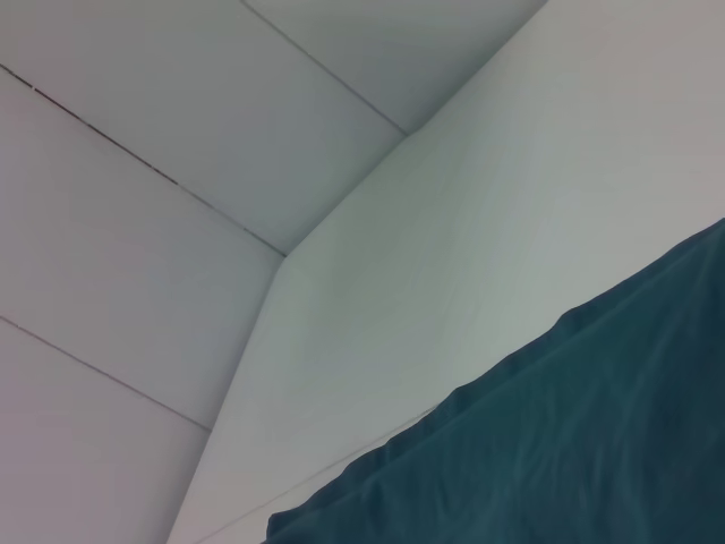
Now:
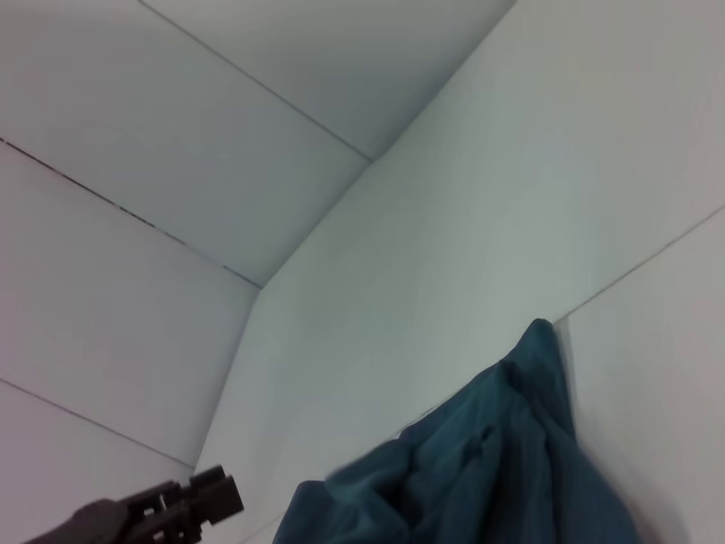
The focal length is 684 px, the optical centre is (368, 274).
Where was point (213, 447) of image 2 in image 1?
[228, 414]
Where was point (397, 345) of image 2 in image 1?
[425, 326]
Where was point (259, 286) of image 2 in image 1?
[283, 254]
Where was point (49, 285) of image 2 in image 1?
[73, 237]
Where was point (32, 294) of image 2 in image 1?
[55, 245]
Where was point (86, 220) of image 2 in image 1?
[113, 174]
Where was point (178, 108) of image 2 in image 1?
[212, 66]
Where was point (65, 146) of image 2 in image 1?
[95, 98]
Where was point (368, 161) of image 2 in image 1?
[401, 134]
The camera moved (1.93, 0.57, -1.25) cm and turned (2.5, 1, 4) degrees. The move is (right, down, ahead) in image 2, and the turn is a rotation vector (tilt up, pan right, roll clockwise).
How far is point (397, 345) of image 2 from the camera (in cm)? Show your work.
In image 1: (425, 326)
Lens distortion: small
With the camera's turn undone = (425, 326) rotated by (-2.5, -1, -4) degrees = (418, 352)
Parallax in x = 418 − 397 = 21 px
Pixels from centre = 418 − 368 = 50 px
Depth = (focal length × move right − pixels from centre × move ahead) / parallax = (684 × 1.93 − 50 × (-1.25)) / 21 = (1320.12 − (-62.5)) / 21 = 1382.62 / 21 = 65.8 cm
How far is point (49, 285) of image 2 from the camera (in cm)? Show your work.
In image 1: (73, 237)
Lens distortion: small
With the camera's turn undone = (73, 237) rotated by (-2.5, -1, -4) degrees = (58, 288)
Parallax in x = 58 − 49 = 9 px, too small to triangulate
Depth by eye ≈ 110.5 cm
